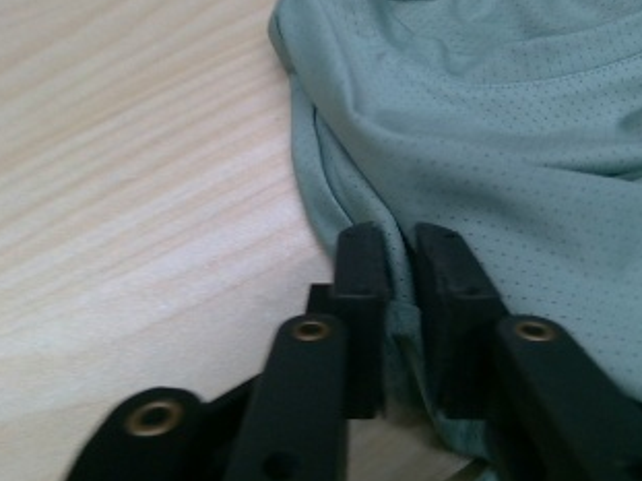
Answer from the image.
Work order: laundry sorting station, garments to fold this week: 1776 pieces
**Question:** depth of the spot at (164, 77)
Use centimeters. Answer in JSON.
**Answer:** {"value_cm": 15.2}

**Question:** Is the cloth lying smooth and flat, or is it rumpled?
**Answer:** It is rumpled, with several folds and creases.

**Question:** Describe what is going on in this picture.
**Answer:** A black two-fingered gripper is positioned around the edge of a grey-green piece of cloth with tiny perforations. The cloth lies on a pale surface with a wood grain pattern.

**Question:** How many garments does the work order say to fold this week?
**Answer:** 1776 pieces

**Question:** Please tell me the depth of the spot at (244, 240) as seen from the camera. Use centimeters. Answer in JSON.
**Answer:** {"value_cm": 12.5}

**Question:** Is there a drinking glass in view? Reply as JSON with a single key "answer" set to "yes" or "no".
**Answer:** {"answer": "no"}

